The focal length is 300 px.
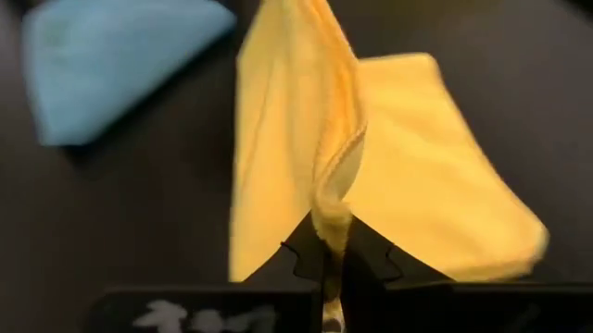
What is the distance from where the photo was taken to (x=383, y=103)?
0.247 metres

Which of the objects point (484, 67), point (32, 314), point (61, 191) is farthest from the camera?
point (484, 67)

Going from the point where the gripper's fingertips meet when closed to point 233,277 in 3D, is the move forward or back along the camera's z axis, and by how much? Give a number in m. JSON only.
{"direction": "forward", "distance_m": 0.067}

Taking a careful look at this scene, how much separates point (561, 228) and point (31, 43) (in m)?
0.417

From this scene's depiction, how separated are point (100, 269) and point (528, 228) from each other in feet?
0.866

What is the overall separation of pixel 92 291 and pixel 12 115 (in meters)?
0.174

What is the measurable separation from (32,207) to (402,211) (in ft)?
0.801

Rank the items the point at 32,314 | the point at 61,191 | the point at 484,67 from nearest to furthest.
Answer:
the point at 32,314, the point at 61,191, the point at 484,67

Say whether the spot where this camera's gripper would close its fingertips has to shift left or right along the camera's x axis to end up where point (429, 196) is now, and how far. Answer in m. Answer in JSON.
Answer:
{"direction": "right", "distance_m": 0.077}

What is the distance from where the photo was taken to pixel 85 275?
176 mm

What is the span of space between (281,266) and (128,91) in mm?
237

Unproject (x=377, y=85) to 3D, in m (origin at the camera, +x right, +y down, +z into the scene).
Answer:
(0.069, -0.071, 0.257)

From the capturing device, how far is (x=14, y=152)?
22.1 cm

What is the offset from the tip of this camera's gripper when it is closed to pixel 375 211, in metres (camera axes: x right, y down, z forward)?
(0.039, 0.009, 0.082)

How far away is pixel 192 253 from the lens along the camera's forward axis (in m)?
0.184

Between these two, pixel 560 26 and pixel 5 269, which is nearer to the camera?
pixel 5 269

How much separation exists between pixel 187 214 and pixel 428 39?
283mm

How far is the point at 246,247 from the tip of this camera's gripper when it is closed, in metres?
0.086

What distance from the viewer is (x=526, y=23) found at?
0.324 m

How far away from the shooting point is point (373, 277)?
0.197ft

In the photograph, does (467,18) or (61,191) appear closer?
(61,191)

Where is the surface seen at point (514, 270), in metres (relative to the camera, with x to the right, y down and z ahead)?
(0.129, 0.061, 0.176)

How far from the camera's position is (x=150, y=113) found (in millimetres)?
244

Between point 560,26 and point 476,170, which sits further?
point 560,26

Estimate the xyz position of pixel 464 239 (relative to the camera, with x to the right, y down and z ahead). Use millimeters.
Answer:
(102, 44, 183)

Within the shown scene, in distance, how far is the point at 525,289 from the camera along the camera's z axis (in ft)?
0.114

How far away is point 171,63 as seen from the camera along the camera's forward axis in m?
0.267
